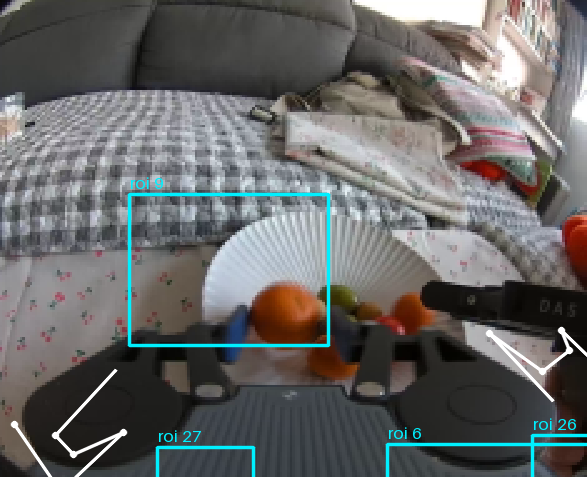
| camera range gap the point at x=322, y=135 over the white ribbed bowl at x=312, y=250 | 14.0cm |
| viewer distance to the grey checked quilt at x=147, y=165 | 24.8cm |
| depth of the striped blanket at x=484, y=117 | 46.3cm |
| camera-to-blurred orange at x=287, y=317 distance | 13.8cm |
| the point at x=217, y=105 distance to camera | 52.6cm |
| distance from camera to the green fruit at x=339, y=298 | 21.6cm |
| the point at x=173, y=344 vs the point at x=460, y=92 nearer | the point at x=173, y=344 |
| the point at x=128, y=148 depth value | 25.6cm |
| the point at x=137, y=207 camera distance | 23.1cm |
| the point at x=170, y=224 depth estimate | 24.2cm |
